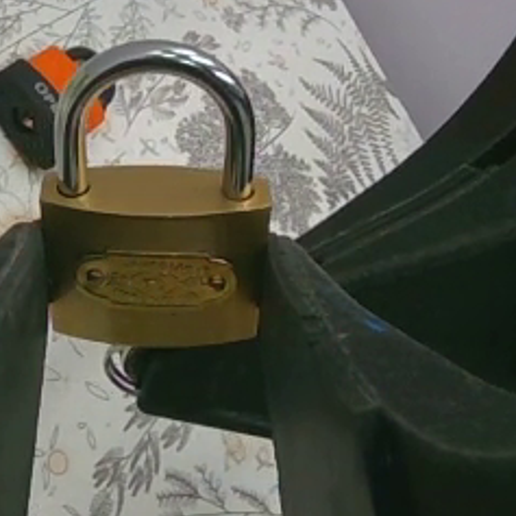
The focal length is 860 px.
Input: I'm curious how wide the brass padlock at (153, 249) is.
Output: ~0.036 metres
Input: Kindly provide the distance between the brass padlock at (153, 249) and the orange-and-black padlock at (22, 92).
Output: ~0.229 metres
